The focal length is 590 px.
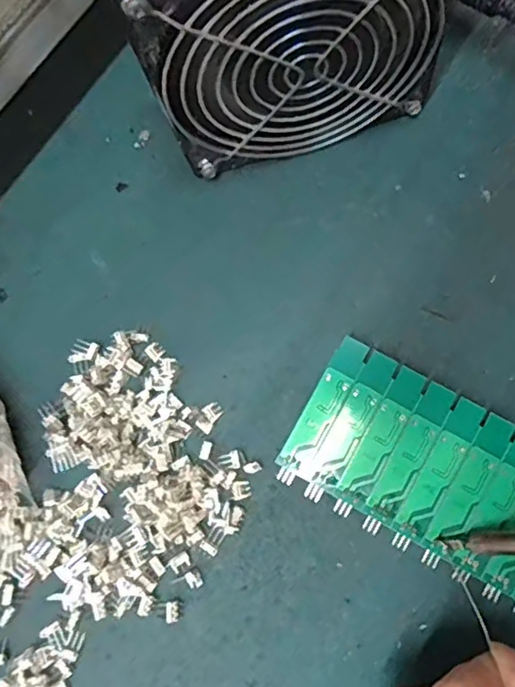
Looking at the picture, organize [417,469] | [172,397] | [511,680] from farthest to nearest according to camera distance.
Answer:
[172,397] > [417,469] > [511,680]

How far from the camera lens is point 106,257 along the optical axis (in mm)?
292

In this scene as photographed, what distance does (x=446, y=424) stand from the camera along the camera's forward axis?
24.4 centimetres

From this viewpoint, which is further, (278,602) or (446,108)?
(446,108)

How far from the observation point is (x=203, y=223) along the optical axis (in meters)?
0.287

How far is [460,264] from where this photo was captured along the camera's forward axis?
269 mm

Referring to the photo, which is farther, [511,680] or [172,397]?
[172,397]

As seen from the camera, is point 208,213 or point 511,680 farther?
point 208,213

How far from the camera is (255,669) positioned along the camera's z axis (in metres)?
0.247

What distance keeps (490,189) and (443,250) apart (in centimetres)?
4.0

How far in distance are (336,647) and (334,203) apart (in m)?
0.196

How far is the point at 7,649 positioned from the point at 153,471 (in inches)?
3.54

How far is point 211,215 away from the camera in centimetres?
28.7

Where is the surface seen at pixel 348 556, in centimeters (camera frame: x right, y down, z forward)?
(3.9, 9.0, 25.0)

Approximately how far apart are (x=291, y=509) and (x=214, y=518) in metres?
0.033

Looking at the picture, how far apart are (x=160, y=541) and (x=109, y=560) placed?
22mm

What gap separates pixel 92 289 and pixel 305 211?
10.7cm

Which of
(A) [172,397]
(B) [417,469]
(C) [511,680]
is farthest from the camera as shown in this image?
(A) [172,397]

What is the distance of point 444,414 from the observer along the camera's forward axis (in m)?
0.245

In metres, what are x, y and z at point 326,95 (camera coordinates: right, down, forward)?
(0.030, -0.106, 0.247)

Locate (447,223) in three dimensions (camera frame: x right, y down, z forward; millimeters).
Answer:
(92, -58, 274)

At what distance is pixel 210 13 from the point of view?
0.193 m

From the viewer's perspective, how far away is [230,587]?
0.831ft
